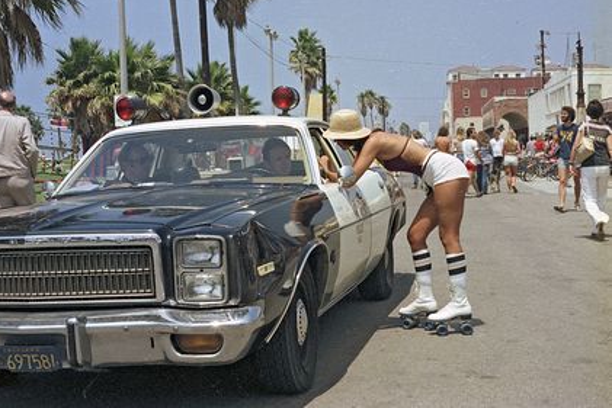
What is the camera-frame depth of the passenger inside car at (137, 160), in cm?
503.1
